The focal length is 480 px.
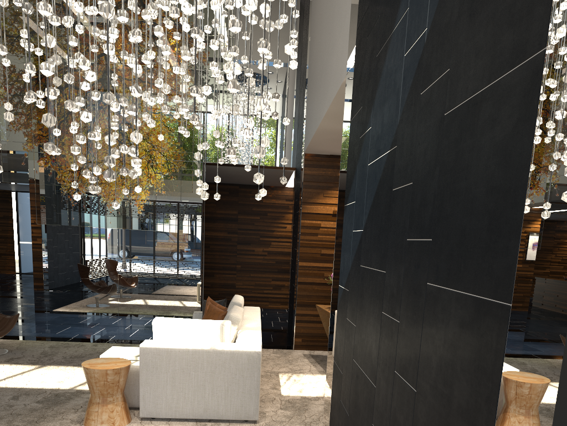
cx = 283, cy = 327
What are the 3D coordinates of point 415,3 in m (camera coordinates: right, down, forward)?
(0.53, -1.31, 1.94)

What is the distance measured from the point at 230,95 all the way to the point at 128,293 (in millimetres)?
3659

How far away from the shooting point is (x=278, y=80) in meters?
7.69

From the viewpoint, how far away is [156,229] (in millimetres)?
8013

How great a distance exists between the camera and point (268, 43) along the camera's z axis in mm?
1700

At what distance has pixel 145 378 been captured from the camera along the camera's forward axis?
4.05 meters

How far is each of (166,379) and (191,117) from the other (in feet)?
9.26

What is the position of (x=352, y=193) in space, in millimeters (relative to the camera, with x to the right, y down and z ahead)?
(446, -858, 3062)

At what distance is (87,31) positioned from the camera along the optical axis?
6590 mm

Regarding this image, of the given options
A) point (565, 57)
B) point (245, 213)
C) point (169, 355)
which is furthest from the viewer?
point (245, 213)

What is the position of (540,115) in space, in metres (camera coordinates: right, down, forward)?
(0.56, -0.46, 1.04)

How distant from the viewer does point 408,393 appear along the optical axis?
1.83 metres

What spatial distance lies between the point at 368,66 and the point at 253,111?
5480 mm

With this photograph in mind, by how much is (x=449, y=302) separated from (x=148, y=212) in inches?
287

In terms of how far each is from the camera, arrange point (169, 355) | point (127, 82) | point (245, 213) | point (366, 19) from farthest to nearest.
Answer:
point (245, 213) > point (127, 82) > point (169, 355) > point (366, 19)

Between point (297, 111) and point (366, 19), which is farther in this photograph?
point (297, 111)

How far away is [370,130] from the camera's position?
8.69 feet

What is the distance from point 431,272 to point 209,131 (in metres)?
7.04

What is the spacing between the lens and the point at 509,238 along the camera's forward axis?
115 cm

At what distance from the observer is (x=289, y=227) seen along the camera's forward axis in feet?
36.1

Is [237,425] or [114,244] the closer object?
[237,425]

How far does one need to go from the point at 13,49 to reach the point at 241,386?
602cm

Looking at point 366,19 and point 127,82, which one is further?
point 127,82
